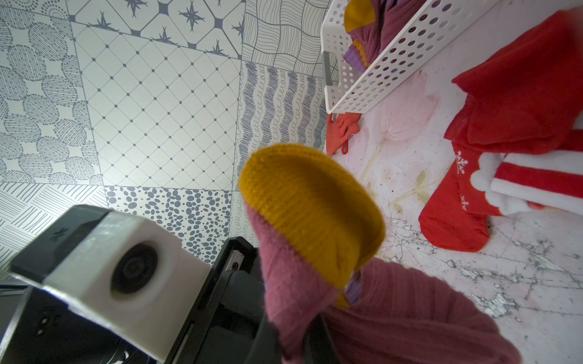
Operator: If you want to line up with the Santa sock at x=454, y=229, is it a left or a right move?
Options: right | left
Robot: right
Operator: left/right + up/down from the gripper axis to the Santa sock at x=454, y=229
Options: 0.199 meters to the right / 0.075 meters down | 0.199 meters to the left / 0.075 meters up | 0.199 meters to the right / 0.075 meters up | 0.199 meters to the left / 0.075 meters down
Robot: 0.199 meters to the right / 0.075 meters down
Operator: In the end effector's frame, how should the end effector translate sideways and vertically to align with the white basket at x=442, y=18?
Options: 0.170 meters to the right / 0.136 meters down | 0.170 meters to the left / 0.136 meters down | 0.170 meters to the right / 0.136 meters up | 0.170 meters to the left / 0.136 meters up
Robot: 0.170 meters to the right / 0.136 meters up
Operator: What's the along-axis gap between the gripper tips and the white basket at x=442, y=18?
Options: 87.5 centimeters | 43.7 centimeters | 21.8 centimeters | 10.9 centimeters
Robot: 21.8 centimeters
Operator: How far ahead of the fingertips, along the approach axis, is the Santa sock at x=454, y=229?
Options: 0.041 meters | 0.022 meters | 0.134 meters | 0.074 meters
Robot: 0.134 meters
